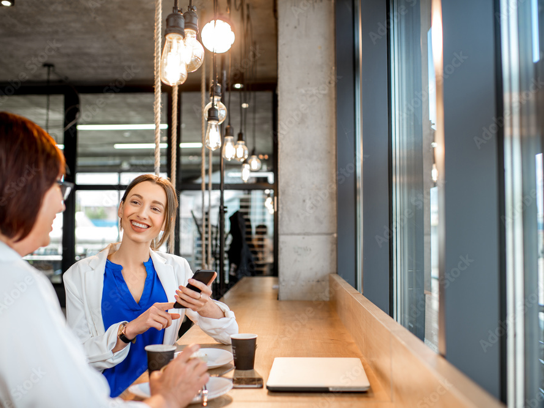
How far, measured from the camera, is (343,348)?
1706 mm

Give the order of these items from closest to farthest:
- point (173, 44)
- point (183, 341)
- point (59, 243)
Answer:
1. point (173, 44)
2. point (183, 341)
3. point (59, 243)

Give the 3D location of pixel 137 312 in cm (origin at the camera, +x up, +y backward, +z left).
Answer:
(-43, -176, 54)

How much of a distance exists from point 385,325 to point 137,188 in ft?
3.60

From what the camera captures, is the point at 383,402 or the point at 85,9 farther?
the point at 85,9

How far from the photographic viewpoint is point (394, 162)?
2.31 metres

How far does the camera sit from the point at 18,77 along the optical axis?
6556 mm

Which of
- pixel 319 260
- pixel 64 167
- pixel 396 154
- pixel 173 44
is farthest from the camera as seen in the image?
pixel 319 260

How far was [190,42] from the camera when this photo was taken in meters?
1.54

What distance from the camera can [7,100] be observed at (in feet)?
23.0

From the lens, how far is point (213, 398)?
1121 millimetres

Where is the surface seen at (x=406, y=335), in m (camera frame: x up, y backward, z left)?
(-0.34, -1.16, -0.35)

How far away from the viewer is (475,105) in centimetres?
106

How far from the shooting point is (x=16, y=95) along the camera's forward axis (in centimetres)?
688

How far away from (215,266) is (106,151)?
3093 mm

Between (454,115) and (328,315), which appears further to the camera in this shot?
(328,315)

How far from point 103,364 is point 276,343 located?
65 centimetres

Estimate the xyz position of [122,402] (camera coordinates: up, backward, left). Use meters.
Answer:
(-0.39, -0.86, 0.29)

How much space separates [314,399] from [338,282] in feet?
4.71

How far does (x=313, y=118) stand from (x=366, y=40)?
2.97ft

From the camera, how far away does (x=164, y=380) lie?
3.26 ft

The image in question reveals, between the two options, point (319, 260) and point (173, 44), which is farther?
point (319, 260)

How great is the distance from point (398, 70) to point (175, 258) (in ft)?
4.78
